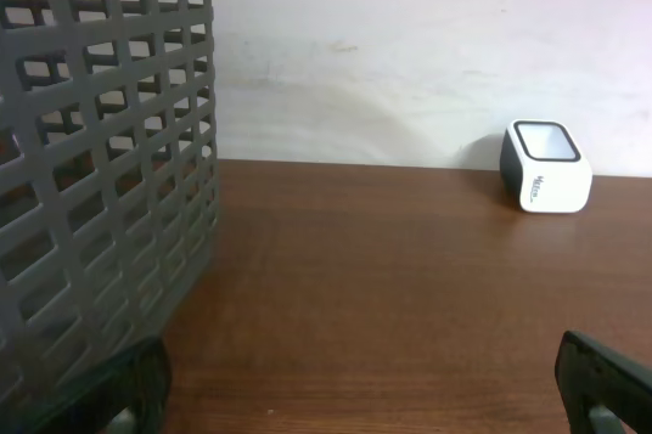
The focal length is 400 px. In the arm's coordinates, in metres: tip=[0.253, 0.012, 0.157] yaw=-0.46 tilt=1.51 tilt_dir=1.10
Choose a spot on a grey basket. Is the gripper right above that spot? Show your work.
Grey basket: at (99, 189)
Spot straight below the gripper: below the picture
Offset right in the picture ≈ -0.137 m
Offset up in the picture ≈ 0.116 m
Picture right, in the arm's axes = (cos(yaw), sin(yaw)) = (cos(-0.46), sin(-0.46)) = (0.896, -0.444)
Picture up, in the arm's axes = (-sin(yaw), cos(yaw)) = (0.444, 0.896)
Move = offset right · picture right + offset up · picture up = -0.137 · (0.896, -0.444) + 0.116 · (0.444, 0.896) = (-0.071, 0.165) m
Target = tip + move = (0.253, 0.012) + (-0.071, 0.165) = (0.182, 0.177) m
Length of the move = √((-0.071)² + 0.165²) = 0.180 m
Lined up (within 0.02 m)? 0.180 ≥ 0.02, so no
